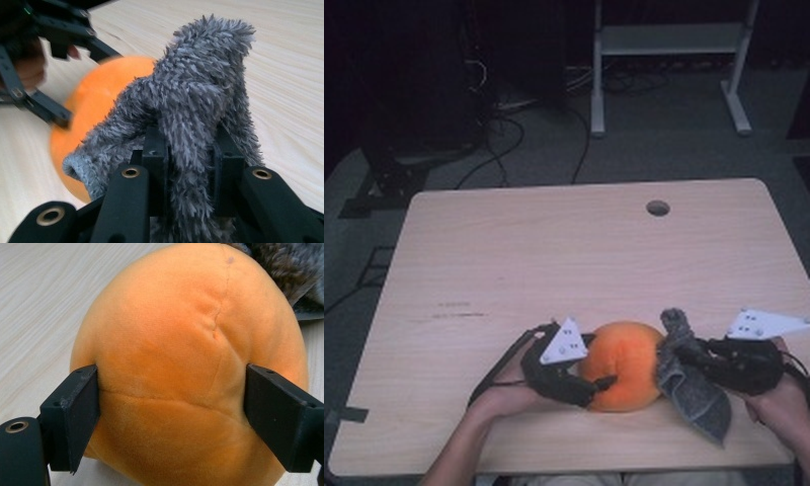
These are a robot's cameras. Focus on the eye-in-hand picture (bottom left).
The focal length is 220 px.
[INFO] closer to viewer the spot at pixel (14, 314) vs the spot at pixel (236, 305): the spot at pixel (236, 305)
[INFO] dist the orange plush ball at pixel (185, 369) to the spot at pixel (112, 258): 280 millimeters
[INFO] the orange plush ball at pixel (185, 369) camera distance: 80 millimeters
